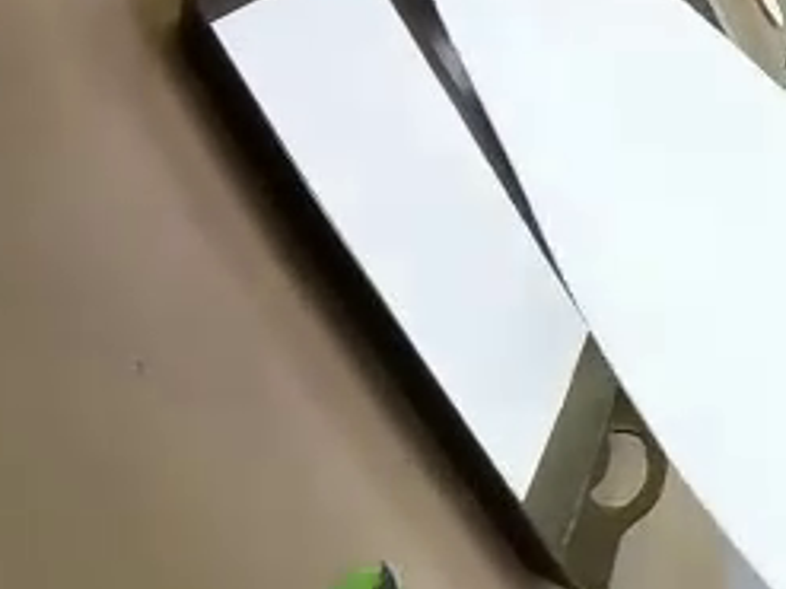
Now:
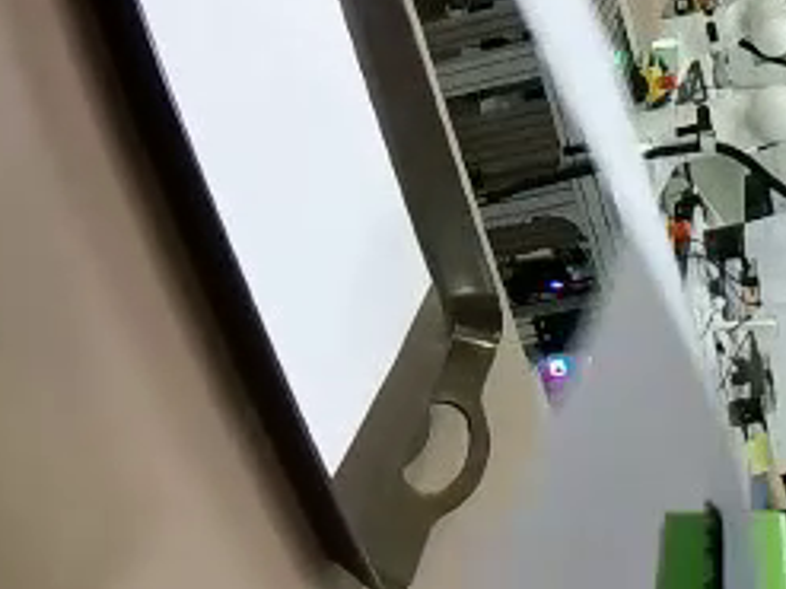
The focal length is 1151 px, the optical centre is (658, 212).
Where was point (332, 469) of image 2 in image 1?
[520, 494]
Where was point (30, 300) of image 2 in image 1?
[223, 374]
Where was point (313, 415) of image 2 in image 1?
[492, 448]
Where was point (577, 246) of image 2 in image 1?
hidden
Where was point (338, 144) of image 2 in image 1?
[475, 220]
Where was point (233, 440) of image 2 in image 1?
[424, 476]
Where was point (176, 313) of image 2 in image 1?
[353, 375]
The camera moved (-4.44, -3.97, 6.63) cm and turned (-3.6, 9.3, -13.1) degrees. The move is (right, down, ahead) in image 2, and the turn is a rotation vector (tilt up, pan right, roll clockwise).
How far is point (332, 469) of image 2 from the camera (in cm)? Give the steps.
Match in image 1: (520, 494)
Lens distortion: too large to triangulate
Depth by eye: about 52.6 cm
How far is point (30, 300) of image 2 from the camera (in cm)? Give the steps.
Match in image 1: (223, 374)
Lens distortion: too large to triangulate
Depth by eye: about 34.3 cm
